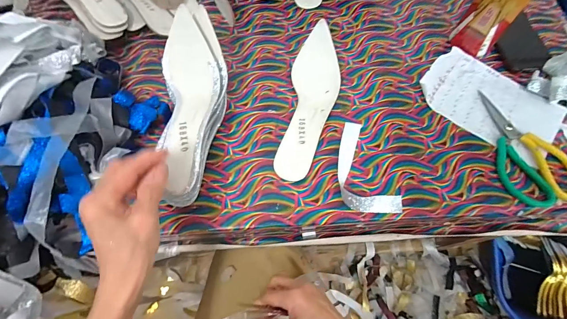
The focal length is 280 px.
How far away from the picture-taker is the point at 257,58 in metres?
0.505

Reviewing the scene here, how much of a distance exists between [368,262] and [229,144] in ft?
2.594

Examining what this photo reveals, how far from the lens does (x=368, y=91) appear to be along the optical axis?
1.548 ft

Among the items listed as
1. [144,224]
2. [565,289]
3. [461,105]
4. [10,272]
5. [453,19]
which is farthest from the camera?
[565,289]

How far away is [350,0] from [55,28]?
1.634 feet

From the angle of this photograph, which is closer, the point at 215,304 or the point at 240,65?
the point at 215,304

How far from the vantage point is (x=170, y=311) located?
0.959 meters

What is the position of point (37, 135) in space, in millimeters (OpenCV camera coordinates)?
(-301, -30, 347)

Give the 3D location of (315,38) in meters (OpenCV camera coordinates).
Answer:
(0.051, -0.197, 0.461)

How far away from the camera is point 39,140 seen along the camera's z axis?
1.138 feet

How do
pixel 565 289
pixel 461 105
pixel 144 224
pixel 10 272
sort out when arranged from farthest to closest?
pixel 565 289 > pixel 461 105 > pixel 10 272 > pixel 144 224

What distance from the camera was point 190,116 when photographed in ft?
1.258

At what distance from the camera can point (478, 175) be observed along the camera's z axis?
1.357 feet

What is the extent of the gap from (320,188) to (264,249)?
0.465ft

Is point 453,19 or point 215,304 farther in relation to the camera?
point 453,19

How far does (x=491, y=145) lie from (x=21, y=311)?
736 millimetres

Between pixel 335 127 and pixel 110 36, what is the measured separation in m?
0.421

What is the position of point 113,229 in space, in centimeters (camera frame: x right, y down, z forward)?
(-14.7, 6.1, 24.6)

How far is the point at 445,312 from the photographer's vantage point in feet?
3.086

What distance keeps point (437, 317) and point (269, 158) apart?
909 mm

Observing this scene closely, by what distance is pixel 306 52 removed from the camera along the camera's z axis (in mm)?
464

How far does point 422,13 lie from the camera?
54.3cm

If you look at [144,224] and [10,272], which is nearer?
[144,224]
